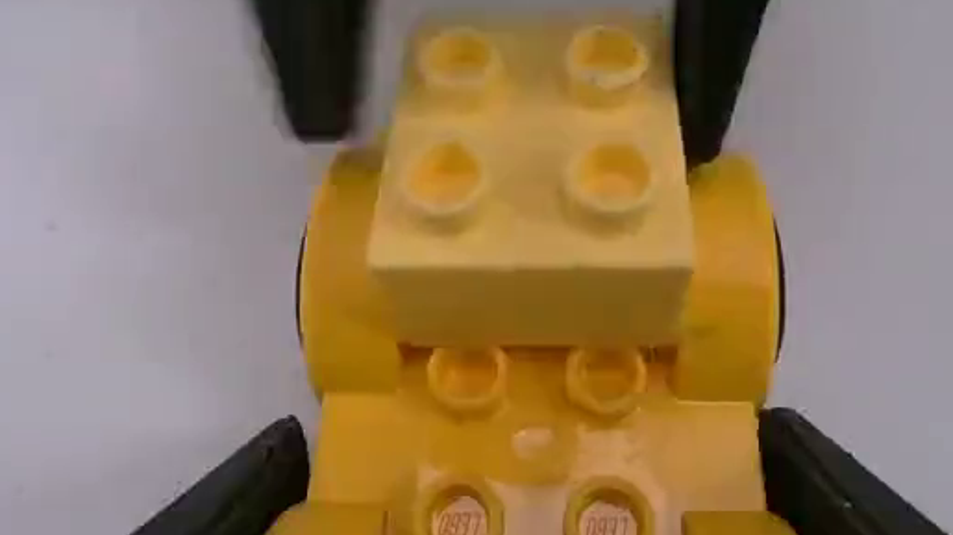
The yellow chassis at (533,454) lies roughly 1.2 cm from the fingertips.
